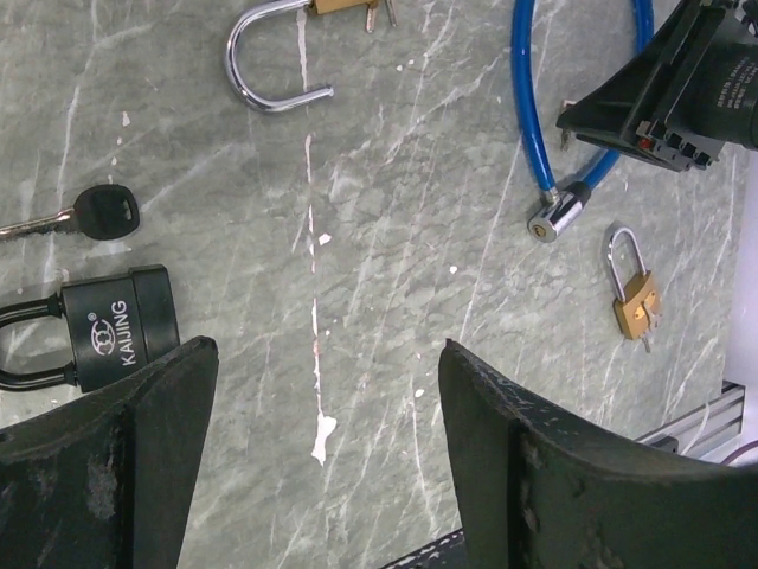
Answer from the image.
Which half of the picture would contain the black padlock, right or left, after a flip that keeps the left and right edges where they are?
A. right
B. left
B. left
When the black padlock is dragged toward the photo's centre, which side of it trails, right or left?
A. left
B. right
A. left
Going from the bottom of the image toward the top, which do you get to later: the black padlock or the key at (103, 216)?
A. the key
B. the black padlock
A. the key
